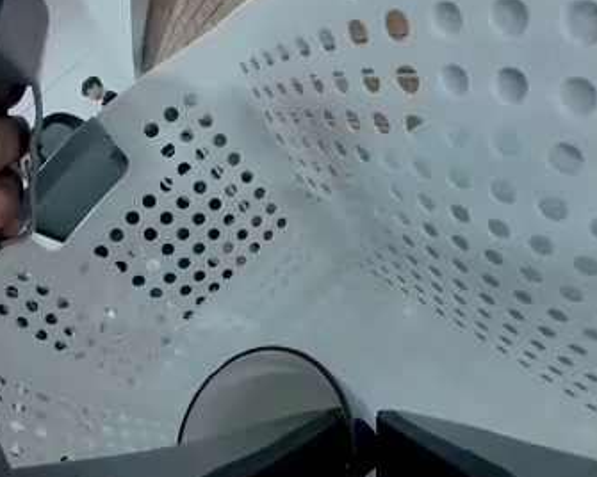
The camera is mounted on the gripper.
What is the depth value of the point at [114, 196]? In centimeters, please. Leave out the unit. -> 16.5
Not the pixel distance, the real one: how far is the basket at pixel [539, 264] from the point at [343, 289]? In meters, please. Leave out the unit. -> 0.174
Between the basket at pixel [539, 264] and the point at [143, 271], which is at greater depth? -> point at [143, 271]
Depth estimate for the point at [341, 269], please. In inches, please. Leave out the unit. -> 9.6
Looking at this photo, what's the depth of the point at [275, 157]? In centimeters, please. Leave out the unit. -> 19.8
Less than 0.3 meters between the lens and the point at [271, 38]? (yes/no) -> Yes
